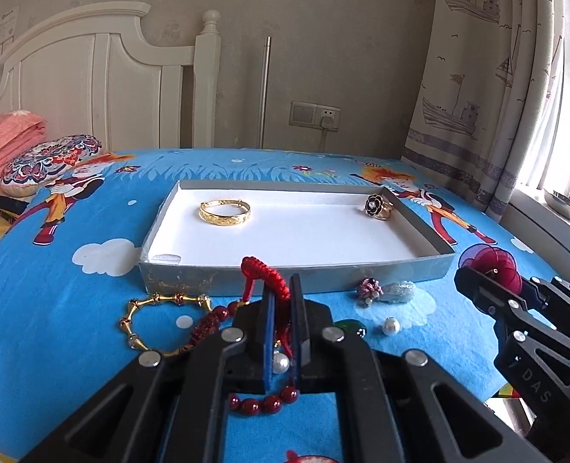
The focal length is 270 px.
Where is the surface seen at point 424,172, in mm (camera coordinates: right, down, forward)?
(382, -157, 650)

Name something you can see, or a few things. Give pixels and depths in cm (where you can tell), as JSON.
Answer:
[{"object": "black flower ring", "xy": [377, 206]}, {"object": "white floor", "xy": [374, 241], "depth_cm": 29.3}, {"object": "red braided cord", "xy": [265, 272]}, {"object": "gold bangle", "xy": [225, 212]}, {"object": "red bead bracelet", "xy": [260, 404]}, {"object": "gold bamboo bracelet", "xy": [141, 325]}]

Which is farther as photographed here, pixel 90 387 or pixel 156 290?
pixel 156 290

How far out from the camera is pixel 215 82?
2.486ft

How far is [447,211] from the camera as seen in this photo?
0.411 metres

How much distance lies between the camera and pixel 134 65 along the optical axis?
2.268 ft

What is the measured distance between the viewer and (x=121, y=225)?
0.869 ft

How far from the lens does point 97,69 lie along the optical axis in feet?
2.214

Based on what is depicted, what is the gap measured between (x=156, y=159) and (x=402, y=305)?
46.5 cm

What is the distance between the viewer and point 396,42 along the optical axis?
0.714 meters

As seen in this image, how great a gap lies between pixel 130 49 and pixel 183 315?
96.0 centimetres

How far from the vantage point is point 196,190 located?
31.9 centimetres

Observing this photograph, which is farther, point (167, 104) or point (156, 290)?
point (167, 104)

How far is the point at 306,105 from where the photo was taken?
83.9cm

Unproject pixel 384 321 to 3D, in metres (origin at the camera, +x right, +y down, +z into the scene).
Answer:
(0.079, 0.072, 0.195)

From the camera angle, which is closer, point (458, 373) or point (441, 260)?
point (458, 373)

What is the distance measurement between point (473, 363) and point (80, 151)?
869 mm

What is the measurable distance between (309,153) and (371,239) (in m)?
0.357
